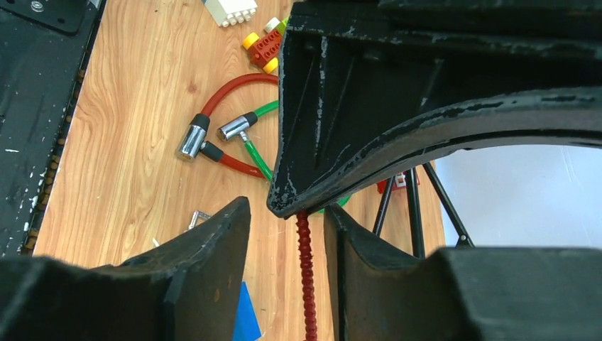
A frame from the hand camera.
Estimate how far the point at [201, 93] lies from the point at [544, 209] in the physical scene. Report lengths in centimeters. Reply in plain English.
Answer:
Estimated: 64 cm.
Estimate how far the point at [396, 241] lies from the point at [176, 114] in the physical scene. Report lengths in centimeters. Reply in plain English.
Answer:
Estimated: 44 cm.
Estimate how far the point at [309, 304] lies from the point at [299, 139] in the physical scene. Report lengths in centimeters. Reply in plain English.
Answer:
Estimated: 7 cm.
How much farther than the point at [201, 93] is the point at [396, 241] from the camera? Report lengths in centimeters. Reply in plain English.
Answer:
By about 17 cm.
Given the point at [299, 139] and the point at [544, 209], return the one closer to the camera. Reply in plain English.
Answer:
It's the point at [299, 139].
